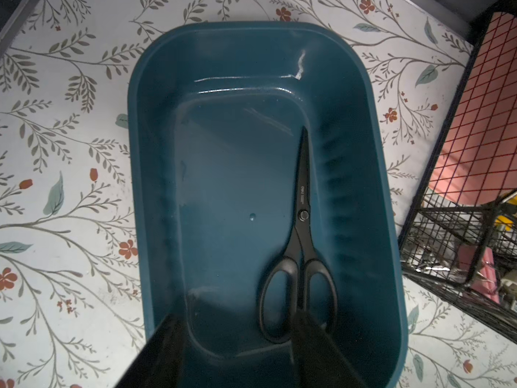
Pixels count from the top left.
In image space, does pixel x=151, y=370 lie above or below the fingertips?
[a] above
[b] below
[b] below
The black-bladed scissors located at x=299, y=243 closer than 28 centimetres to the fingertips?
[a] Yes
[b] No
[a] Yes
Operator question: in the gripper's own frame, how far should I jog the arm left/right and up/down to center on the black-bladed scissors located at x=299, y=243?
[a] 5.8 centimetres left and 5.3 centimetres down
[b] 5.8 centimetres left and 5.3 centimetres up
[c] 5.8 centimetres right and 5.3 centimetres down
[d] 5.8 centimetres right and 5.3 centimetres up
[c] 5.8 centimetres right and 5.3 centimetres down
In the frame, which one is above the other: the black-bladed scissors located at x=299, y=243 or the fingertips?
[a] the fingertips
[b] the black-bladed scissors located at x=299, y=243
[b] the black-bladed scissors located at x=299, y=243
